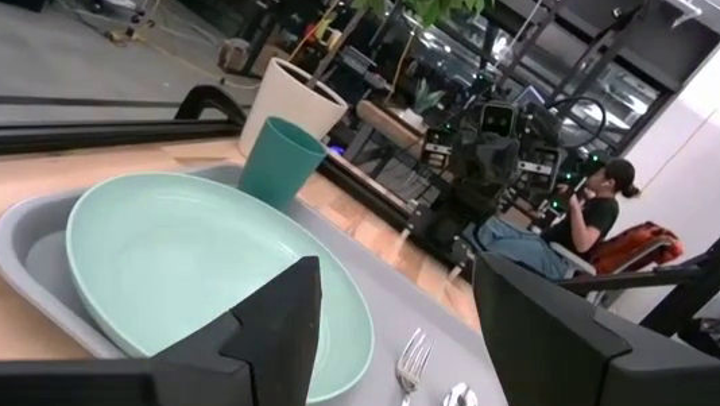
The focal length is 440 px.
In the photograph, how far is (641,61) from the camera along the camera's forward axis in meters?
4.319

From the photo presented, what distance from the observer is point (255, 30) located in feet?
14.511

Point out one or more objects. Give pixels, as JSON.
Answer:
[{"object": "seated person", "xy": [596, 207]}]

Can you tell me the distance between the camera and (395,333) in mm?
471

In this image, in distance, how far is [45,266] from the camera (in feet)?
0.911

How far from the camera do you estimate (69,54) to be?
2.750 m

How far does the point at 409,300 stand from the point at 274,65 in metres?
0.364

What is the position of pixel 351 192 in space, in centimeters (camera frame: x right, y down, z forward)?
(-1.6, -2.0, 78.7)

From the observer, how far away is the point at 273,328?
0.068 m

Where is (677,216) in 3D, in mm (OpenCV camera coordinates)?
(3026, 128, 4153)

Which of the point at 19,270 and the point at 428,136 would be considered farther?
the point at 428,136

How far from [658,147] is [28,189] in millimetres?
5089

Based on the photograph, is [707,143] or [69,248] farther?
[707,143]

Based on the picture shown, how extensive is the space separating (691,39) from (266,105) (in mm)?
5018

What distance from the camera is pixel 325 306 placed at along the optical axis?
0.416 metres

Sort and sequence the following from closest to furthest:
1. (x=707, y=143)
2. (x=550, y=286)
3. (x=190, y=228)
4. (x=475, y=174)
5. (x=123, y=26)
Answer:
1. (x=550, y=286)
2. (x=190, y=228)
3. (x=475, y=174)
4. (x=123, y=26)
5. (x=707, y=143)

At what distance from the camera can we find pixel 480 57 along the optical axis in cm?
419.8
